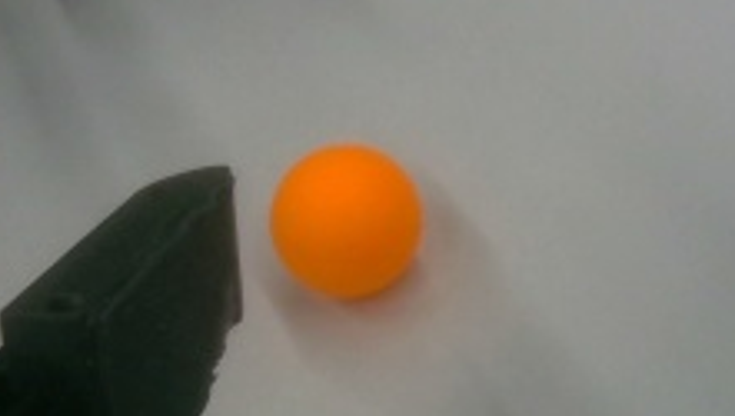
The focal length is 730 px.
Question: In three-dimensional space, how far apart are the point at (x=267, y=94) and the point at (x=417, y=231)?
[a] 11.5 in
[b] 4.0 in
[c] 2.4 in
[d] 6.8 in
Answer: [b] 4.0 in

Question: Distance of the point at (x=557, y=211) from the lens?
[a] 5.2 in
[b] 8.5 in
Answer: [b] 8.5 in

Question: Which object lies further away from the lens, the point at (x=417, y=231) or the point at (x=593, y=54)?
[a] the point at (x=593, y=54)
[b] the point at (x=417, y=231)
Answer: [a] the point at (x=593, y=54)

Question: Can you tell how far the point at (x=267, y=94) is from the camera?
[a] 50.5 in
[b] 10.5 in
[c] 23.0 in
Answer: [b] 10.5 in

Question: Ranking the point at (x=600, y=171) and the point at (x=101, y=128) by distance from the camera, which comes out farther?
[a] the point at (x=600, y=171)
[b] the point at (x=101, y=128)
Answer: [b] the point at (x=101, y=128)

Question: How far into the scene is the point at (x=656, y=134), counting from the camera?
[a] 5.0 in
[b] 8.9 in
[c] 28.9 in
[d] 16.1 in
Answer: [b] 8.9 in

